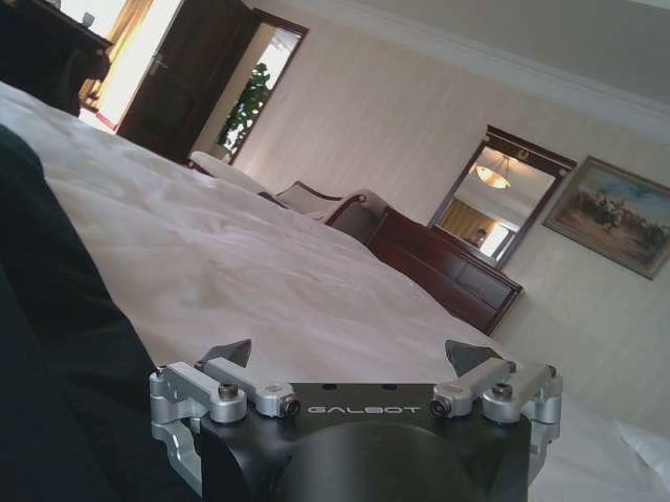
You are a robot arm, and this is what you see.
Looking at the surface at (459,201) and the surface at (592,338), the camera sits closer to the surface at (592,338).
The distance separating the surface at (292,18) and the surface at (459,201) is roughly 2.9 m.
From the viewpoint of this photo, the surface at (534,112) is 3.3 m away.
